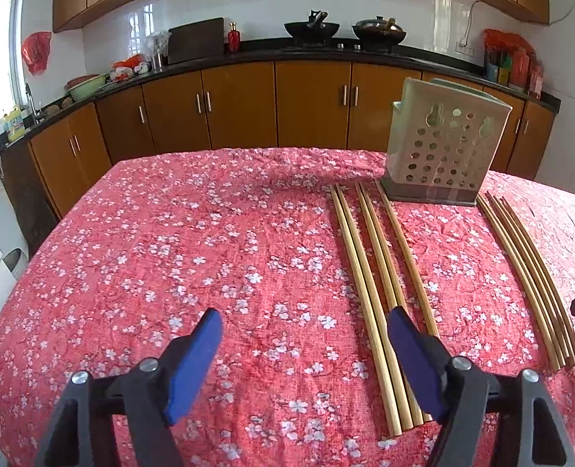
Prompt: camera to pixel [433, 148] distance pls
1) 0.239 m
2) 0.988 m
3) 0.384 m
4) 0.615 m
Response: 1)

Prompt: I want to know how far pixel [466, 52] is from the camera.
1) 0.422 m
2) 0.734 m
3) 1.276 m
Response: 3)

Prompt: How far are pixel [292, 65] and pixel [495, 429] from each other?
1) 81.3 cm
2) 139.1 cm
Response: 2)

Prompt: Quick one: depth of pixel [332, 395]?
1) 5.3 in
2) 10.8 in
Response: 1)

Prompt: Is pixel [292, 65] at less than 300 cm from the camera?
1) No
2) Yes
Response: 2)

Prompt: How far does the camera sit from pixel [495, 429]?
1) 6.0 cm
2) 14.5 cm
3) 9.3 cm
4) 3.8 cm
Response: 3)

